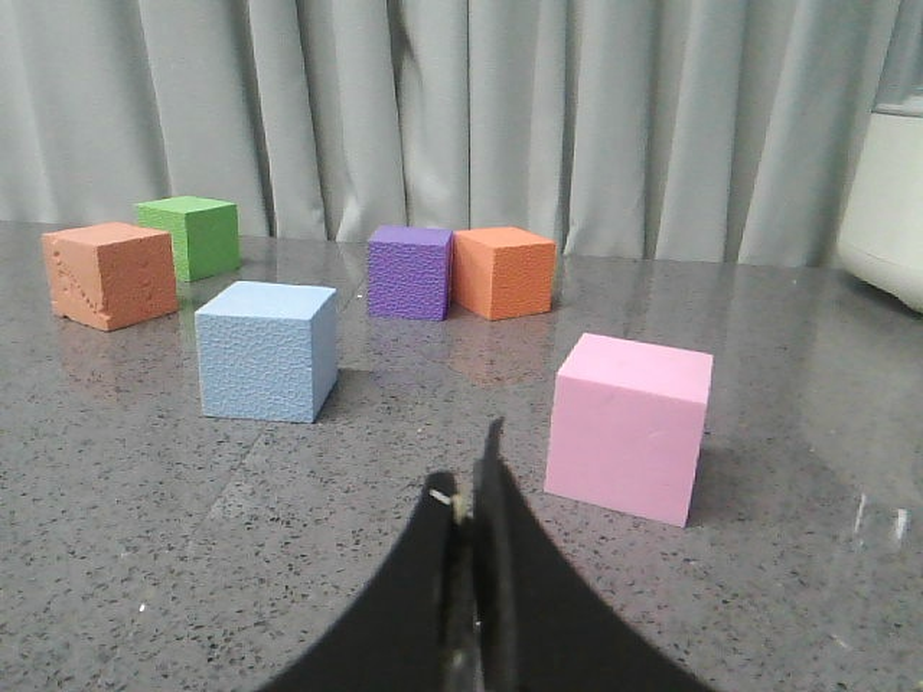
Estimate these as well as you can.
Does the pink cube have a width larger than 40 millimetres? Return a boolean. True
